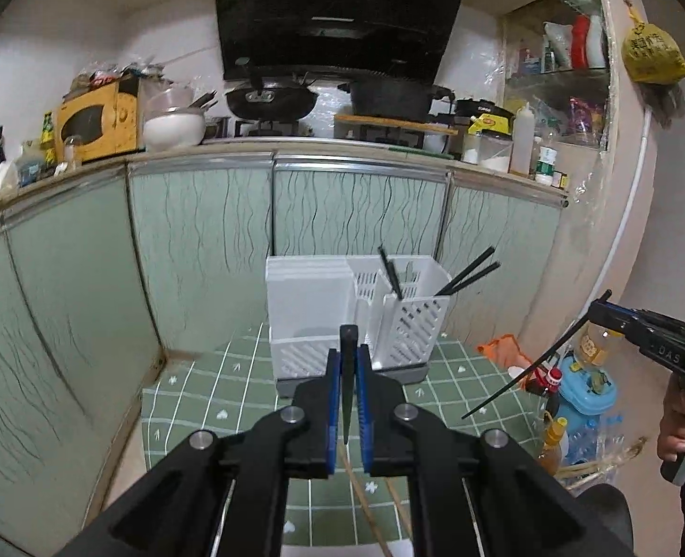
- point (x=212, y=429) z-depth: 321 millimeters
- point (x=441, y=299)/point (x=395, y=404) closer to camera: point (x=395, y=404)
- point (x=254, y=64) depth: 922 millimeters
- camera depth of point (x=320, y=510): 245 millimeters
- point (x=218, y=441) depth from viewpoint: 63 millimeters
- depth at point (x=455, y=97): 1063 millimeters
